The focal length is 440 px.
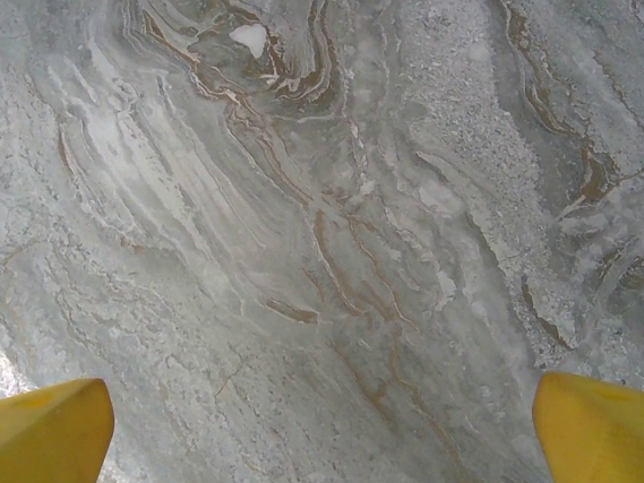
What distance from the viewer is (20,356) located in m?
0.189

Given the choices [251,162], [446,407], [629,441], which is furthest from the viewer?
[251,162]

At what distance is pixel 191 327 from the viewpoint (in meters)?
0.197

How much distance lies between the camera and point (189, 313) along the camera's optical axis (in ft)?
0.652

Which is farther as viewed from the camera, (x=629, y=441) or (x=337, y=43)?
(x=337, y=43)

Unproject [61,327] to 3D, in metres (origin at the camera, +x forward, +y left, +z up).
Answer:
(0.193, 0.114, -0.038)

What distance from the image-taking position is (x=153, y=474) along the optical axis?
182 mm

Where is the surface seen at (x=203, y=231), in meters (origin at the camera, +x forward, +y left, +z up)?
(0.209, 0.056, 0.005)

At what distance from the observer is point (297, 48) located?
237 millimetres

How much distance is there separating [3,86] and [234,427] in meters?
0.202

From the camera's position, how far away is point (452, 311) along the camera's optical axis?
8.20 inches

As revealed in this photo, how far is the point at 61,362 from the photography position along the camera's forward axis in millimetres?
189

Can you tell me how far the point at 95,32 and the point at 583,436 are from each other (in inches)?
10.56

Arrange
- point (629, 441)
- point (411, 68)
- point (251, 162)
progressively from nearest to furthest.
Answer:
point (629, 441), point (251, 162), point (411, 68)

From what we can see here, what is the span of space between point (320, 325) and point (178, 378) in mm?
66

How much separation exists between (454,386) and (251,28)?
8.26 inches

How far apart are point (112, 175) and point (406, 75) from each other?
16.1cm

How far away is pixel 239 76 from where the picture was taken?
0.230 m

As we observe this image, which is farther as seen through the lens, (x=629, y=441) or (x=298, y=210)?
(x=298, y=210)

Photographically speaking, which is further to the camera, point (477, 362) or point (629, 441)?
point (477, 362)

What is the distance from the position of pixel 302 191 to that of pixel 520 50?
152 mm

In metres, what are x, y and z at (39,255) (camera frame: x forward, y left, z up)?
(0.200, 0.129, -0.006)

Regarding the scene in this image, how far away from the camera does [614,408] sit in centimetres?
7.3
